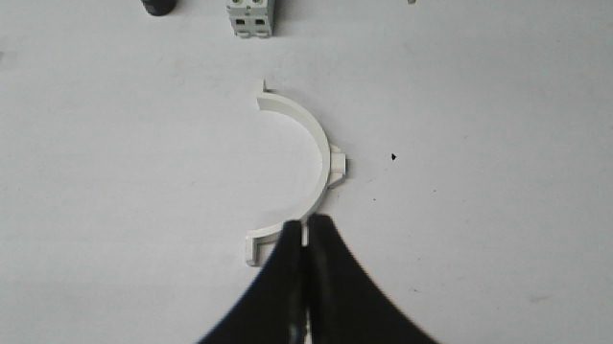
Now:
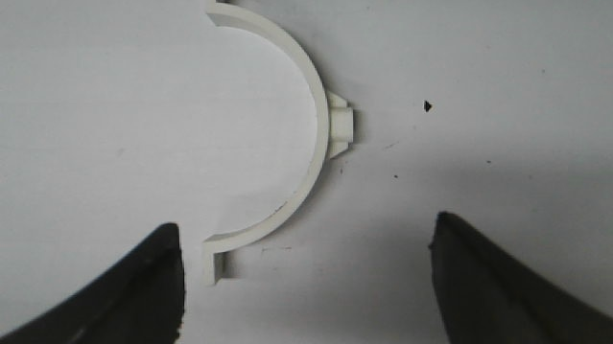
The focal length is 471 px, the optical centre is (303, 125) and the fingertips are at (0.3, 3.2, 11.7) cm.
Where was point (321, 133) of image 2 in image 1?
[325, 171]
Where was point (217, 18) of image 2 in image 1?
[262, 102]
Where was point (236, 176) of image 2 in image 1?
[266, 199]
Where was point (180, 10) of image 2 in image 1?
[238, 100]
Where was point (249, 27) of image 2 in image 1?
[282, 108]
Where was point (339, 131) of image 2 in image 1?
[336, 165]
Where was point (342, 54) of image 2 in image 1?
[339, 125]
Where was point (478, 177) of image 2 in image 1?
[428, 200]
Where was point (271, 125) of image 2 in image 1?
[291, 168]
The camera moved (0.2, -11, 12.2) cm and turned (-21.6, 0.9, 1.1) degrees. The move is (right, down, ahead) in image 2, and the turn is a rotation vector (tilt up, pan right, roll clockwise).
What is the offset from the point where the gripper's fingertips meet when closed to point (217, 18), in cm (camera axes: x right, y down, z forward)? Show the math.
In image 1: (262, 102)
Lens distortion: small
Corrected for the turn = (262, 102) rotated by (21.6, -0.9, -1.1) degrees = (248, -88)
Shift in y = -88 - 18 = -106 px
Pixels from centre = -88 - 125 = -213 px
Depth = (focal length · move down - pixels from centre · move ahead) / shift = (471 · (-11) - (-213) · 12.2) / (-106) = (-5181 - (-2598.6)) / (-106) = -2582.4 / (-106) = 24.4 cm
Right of the camera = (x - centre x) · depth / focal length = (217 - 303) · 24.4 / 471 = -4.5 cm
Down from the camera = (y - centre y) · depth / focal length = (18 - 125) · 24.4 / 471 = -5.5 cm
From the fingertips = (right, down, depth) - fingertips = (-4.5, -5.5, 24.4) - (0.3, 3.2, 11.7) = (-4.8, -8.7, 12.7) cm
Between the fingers? no
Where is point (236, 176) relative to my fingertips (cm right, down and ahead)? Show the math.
In image 1: (266, 199)
Lens distortion: small
Corrected for the turn = (266, 199) rotated by (21.6, -0.9, -1.1) degrees = (258, 20)
Shift in y = 20 - 176 = -156 px
Pixels from centre = 20 - 125 = -105 px
Depth = (focal length · move down - pixels from centre · move ahead) / shift = (471 · (-11) - (-105) · 12.2) / (-156) = (-5181 - (-1281)) / (-156) = -3900 / (-156) = 25.0 cm
Right of the camera = (x - centre x) · depth / focal length = (236 - 303) · 25.0 / 471 = -3.6 cm
Down from the camera = (y - centre y) · depth / focal length = (176 - 125) · 25.0 / 471 = 2.7 cm
From the fingertips = (right, down, depth) - fingertips = (-3.6, 2.7, 25.0) - (0.3, 3.2, 11.7) = (-3.9, -0.5, 13.3) cm
Between the fingers? no
